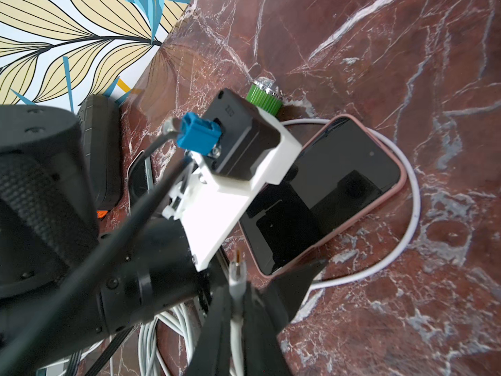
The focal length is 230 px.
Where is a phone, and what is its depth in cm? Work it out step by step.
Pixel: (347, 174)
Edges: (246, 241), (381, 143)
Apparent size = sqrt((381 - 246)**2 + (241 - 143)**2) = 167 px
Real size ~ 15.0 cm
Depth = focal length * real size / apparent size = 230 * 15.0 / 167 = 20.7 cm
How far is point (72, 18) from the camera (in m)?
0.46
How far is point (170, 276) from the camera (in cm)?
13.8
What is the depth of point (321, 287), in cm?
19.2
